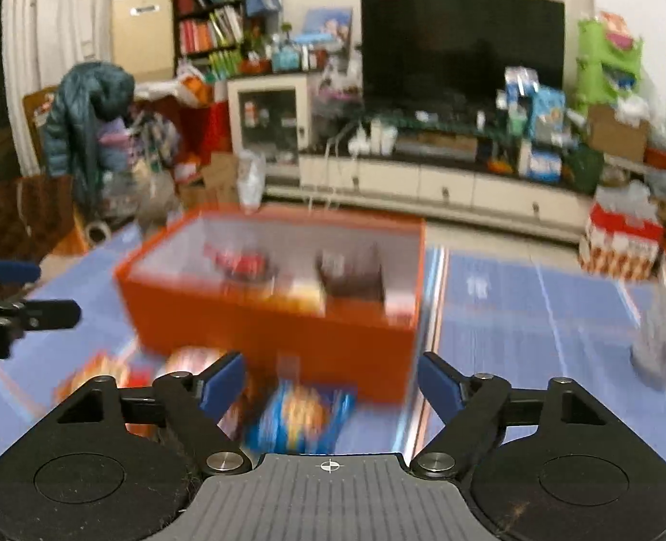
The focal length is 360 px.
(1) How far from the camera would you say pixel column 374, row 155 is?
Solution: 153.7 centimeters.
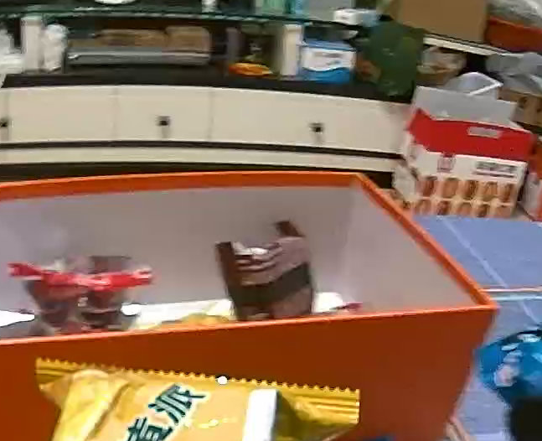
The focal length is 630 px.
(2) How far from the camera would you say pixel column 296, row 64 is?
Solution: 163.2 centimeters.
